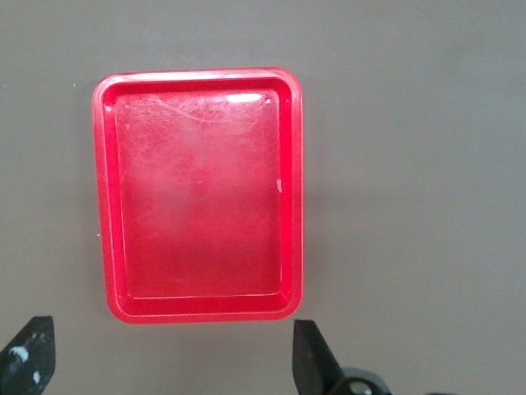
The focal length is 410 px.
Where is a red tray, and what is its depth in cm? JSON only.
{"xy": [198, 149], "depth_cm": 55.1}
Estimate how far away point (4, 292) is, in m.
0.582
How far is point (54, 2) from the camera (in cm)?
52.6
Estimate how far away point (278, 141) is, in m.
0.549
